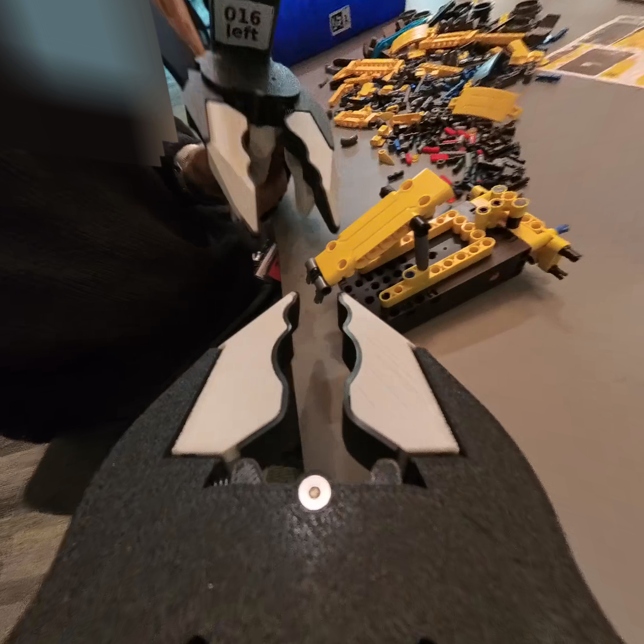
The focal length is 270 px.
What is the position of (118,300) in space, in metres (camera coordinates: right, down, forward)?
(-0.183, -0.019, 0.243)

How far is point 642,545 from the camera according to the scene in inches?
4.13

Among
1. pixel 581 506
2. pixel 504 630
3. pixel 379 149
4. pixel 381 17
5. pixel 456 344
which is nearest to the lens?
pixel 504 630

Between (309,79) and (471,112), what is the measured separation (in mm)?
352

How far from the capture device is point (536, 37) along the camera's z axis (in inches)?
12.57

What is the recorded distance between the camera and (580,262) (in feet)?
0.57

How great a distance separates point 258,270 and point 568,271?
23.7 cm

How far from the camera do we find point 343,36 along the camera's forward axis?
0.54 metres

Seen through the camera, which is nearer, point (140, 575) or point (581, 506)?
point (140, 575)

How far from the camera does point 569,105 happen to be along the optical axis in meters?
0.26

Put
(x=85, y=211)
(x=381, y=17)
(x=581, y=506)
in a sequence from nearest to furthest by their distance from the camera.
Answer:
(x=581, y=506)
(x=85, y=211)
(x=381, y=17)

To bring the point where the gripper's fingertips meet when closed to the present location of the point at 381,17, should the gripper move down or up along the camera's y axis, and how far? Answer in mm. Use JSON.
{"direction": "up", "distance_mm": 589}

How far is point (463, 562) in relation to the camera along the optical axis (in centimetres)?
4.3

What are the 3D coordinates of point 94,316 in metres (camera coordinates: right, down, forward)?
(-0.195, -0.005, 0.232)

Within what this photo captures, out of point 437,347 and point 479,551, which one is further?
point 437,347

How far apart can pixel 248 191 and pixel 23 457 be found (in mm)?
1663

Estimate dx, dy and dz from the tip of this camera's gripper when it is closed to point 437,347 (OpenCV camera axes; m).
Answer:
(0.072, 0.030, 0.016)

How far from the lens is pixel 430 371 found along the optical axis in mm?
86

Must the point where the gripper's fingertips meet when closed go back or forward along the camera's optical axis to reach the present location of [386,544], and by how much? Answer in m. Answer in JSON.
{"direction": "back", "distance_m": 0.107}

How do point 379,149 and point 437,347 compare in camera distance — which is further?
point 379,149

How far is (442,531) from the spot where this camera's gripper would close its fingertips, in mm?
119

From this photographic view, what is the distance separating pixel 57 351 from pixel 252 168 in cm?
22.1

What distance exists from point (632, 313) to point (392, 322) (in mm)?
130

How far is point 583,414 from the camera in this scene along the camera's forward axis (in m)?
0.13

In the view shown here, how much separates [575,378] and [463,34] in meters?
0.49

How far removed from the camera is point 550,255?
152 millimetres

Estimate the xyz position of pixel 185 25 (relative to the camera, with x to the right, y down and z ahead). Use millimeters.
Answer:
(-523, -1135, 1035)
